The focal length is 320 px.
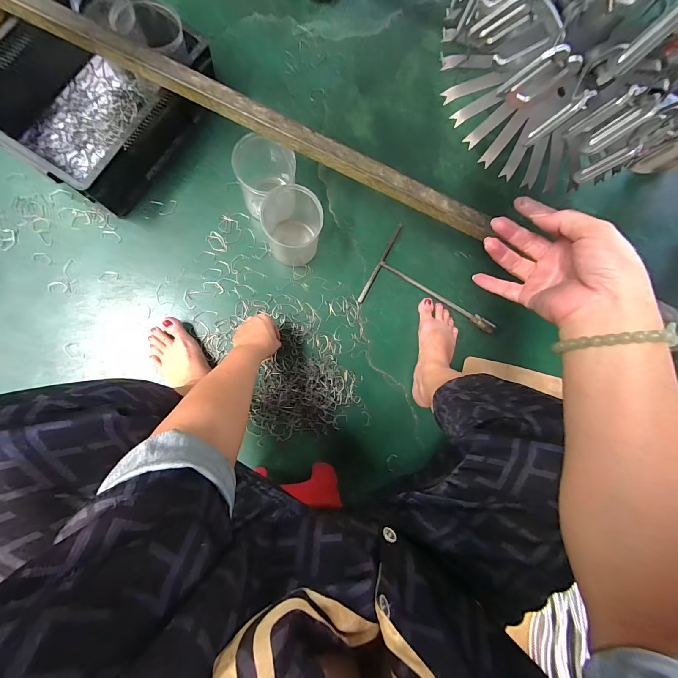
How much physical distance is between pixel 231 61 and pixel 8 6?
1.166 ft

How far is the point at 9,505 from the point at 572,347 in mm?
399

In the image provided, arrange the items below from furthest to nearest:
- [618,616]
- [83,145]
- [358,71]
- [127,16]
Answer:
1. [358,71]
2. [83,145]
3. [127,16]
4. [618,616]

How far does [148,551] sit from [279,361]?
47.2 centimetres

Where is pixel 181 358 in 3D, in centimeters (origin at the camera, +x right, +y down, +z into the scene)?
(-28.3, 3.5, 57.6)

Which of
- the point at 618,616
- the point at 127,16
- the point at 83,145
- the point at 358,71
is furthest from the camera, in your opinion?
the point at 358,71

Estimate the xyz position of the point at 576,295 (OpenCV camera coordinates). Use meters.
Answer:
(0.178, -0.033, 0.240)

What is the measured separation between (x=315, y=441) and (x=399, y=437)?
178 millimetres

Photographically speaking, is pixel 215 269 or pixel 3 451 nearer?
pixel 3 451

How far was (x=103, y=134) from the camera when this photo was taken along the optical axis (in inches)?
24.07

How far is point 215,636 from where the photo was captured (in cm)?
15.2

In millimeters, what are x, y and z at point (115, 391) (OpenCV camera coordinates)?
(-219, 52, 315)

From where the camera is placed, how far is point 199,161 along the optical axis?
0.641 m

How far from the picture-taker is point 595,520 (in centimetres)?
21.8

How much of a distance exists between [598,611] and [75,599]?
0.311 m

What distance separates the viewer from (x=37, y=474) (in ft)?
0.736

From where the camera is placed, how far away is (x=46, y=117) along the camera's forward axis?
2.021ft

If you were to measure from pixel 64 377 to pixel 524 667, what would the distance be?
74.1 cm

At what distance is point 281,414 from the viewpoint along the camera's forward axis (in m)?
0.631

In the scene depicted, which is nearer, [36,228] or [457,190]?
[36,228]

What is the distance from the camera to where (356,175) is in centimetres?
53.6

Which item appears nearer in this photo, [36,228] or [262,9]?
[36,228]

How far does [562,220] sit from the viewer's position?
256mm
